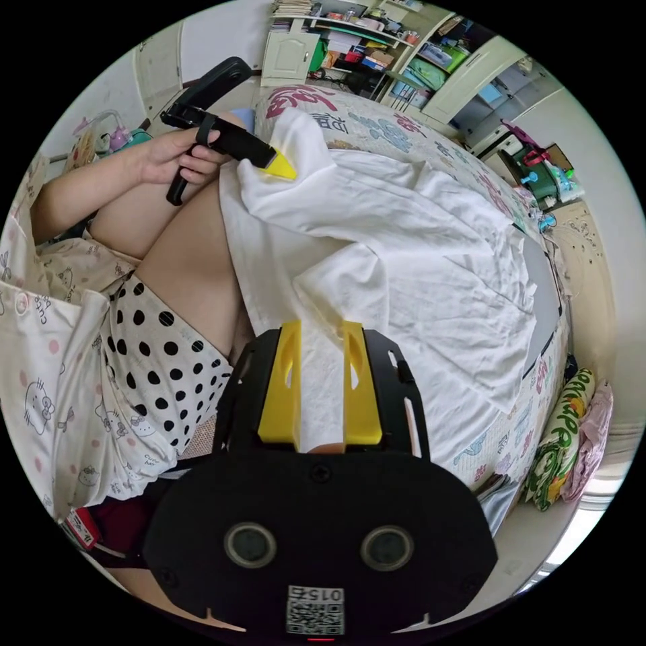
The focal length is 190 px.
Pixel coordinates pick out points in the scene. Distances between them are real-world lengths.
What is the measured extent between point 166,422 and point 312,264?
0.319 metres

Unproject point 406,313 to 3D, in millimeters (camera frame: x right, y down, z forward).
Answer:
(135, -29, 289)

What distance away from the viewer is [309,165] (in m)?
0.266

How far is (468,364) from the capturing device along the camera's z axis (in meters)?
0.318

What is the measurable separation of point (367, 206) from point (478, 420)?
1.625 ft

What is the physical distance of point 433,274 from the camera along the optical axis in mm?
313

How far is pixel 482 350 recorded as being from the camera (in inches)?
13.04

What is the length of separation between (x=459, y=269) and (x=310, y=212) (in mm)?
325

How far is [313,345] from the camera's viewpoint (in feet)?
0.824

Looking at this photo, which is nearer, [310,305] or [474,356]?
[310,305]

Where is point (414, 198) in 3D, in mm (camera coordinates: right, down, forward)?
(198, -286, 325)

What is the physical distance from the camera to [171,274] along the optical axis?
0.210 meters

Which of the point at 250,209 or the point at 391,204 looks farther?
the point at 391,204

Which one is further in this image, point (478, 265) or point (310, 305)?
point (478, 265)

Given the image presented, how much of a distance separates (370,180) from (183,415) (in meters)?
0.548

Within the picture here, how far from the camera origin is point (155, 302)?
0.636ft

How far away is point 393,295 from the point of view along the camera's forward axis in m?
0.285

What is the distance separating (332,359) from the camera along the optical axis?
0.837 feet

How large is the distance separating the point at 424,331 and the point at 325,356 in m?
0.175

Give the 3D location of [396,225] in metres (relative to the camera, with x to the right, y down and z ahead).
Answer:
(0.134, -0.194, 0.302)

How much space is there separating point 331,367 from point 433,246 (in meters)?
0.308
